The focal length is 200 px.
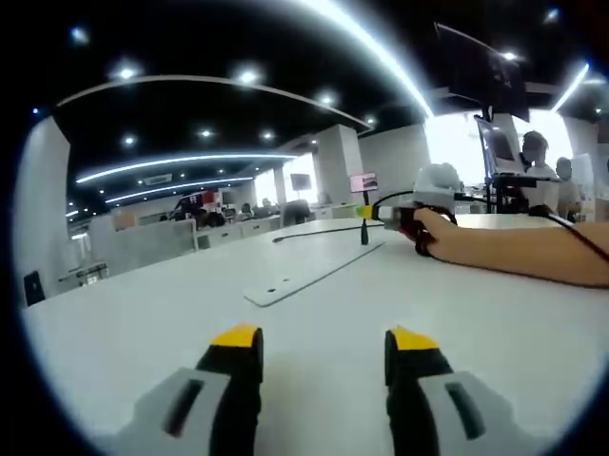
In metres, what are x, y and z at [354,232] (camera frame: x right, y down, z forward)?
(0.102, -0.006, 0.599)

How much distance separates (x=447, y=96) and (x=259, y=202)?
5.834 m

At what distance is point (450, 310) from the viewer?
0.468ft

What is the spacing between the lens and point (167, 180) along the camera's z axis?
4.361 metres

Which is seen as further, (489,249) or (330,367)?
(489,249)

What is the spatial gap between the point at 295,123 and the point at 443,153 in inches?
134.32

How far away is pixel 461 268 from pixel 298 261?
0.911 ft

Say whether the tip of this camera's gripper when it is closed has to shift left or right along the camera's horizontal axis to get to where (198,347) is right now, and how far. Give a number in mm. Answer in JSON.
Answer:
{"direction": "left", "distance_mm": 108}

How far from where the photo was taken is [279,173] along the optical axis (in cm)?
593.0

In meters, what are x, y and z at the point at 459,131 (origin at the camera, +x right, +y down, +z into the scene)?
(2.939, -2.177, 3.080)

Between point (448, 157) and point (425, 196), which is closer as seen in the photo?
point (425, 196)

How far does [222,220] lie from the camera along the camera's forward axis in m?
3.072

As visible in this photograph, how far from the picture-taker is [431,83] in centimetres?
229.3

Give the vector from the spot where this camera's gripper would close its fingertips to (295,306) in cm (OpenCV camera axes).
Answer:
(-2.5, 2.8, 8.2)

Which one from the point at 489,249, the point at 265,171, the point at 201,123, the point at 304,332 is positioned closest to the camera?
the point at 304,332

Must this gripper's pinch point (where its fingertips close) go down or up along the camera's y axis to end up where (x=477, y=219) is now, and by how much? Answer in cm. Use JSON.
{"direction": "up", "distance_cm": 9.5}

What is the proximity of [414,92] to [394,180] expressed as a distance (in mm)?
2566

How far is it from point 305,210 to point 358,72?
235.6 cm

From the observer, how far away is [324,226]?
0.820 m

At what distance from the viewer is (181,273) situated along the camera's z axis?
1.278 feet

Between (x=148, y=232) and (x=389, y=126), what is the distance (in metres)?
5.235

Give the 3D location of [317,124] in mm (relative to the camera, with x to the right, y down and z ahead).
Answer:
(-76, -2609, 4287)

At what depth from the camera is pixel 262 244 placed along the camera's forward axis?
24.36 inches

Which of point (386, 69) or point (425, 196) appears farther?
point (386, 69)

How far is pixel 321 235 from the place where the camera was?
627 millimetres

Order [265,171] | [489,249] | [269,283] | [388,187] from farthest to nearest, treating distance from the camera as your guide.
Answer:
[265,171] → [388,187] → [269,283] → [489,249]

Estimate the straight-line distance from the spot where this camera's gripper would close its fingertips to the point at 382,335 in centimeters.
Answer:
5.9
